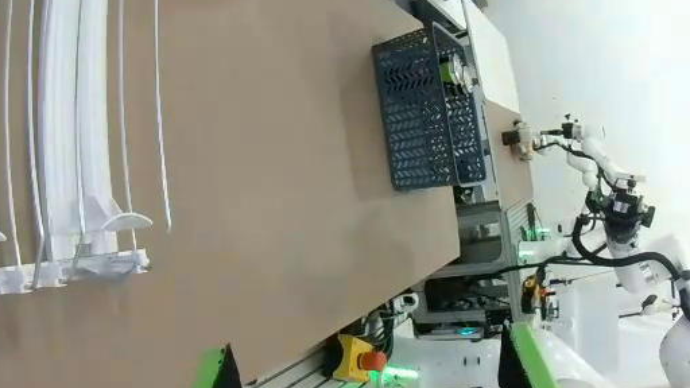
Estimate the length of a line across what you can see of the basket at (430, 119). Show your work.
Physical size ≈ 28.2 cm
Edges: (416, 31), (440, 185)
Apparent size = √((440 − 416)² + (185 − 31)²) = 156 px
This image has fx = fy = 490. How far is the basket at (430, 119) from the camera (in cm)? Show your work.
Distance from the camera = focal length × physical size / apparent size = 490 × 28.2 / 156 = 88.6 cm
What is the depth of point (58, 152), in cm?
32.8
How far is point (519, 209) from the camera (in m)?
2.912
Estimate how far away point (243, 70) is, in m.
0.549
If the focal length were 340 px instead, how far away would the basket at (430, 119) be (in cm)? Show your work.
Distance from the camera = focal length × physical size / apparent size = 340 × 28.2 / 156 = 61.5 cm
